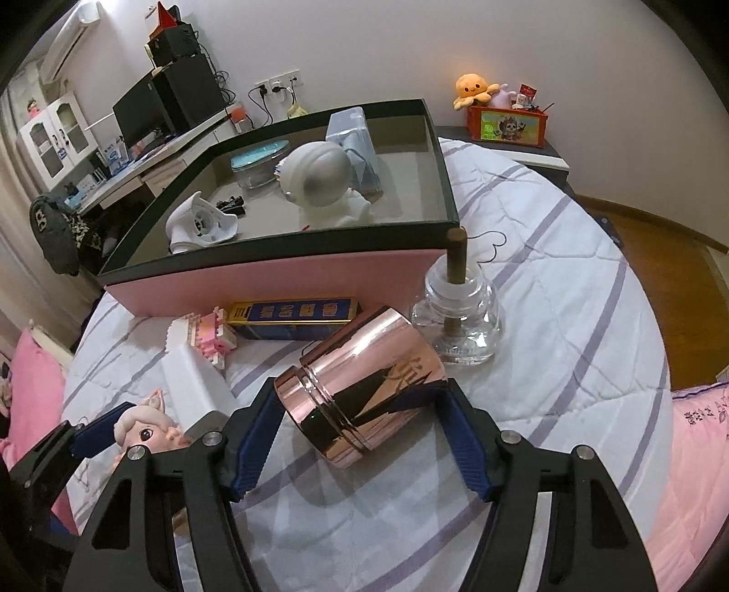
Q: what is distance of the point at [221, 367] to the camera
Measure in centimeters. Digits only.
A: 15.1
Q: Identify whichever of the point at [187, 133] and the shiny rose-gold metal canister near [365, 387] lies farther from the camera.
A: point at [187, 133]
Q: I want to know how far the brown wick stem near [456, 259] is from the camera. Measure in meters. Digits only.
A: 0.087
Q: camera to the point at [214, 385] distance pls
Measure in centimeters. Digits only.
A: 12.6
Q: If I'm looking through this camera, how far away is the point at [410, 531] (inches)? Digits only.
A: 3.4
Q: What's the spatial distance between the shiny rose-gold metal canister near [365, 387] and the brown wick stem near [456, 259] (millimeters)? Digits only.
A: 51
